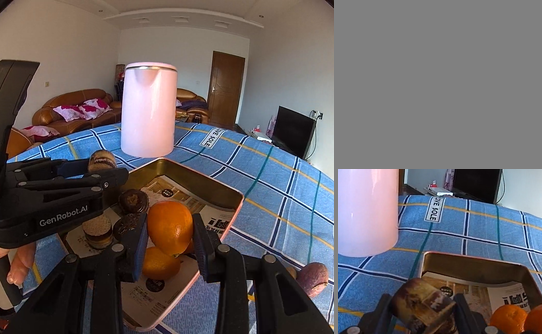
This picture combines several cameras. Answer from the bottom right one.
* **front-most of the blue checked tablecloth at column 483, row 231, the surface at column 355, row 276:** the surface at column 355, row 276
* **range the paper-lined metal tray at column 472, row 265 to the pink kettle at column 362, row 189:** 188 millimeters
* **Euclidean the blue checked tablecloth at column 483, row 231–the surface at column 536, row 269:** 147 millimeters
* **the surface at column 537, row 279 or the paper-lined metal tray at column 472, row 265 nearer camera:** the paper-lined metal tray at column 472, row 265
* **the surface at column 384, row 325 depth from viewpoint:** 87 millimeters
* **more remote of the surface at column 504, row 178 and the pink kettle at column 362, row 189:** the surface at column 504, row 178
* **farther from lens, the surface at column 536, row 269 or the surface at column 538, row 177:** the surface at column 538, row 177
